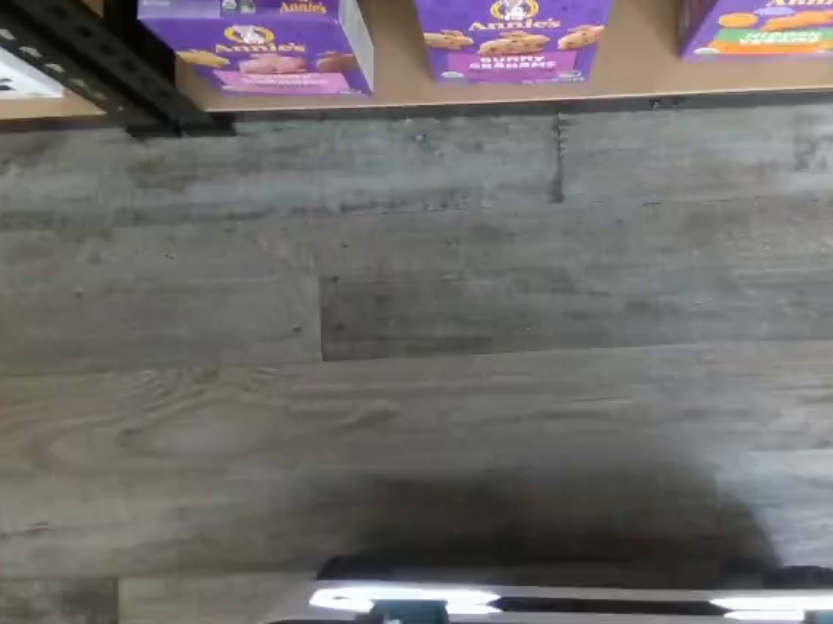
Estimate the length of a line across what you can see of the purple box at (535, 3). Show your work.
Physical span ≈ 13.8 cm
Opposite edges: (416, 3), (613, 3)
Span in pixels = 613 - 416 = 197 px
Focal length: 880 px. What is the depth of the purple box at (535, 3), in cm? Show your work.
Distance from the camera = focal length × physical span / span in pixels = 880 × 13.8 / 197 = 61.6 cm
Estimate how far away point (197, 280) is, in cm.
86.4
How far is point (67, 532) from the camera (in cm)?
84.7
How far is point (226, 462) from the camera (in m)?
0.846
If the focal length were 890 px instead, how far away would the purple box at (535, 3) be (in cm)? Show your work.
Distance from the camera = focal length × physical span / span in pixels = 890 × 13.8 / 197 = 62.3 cm
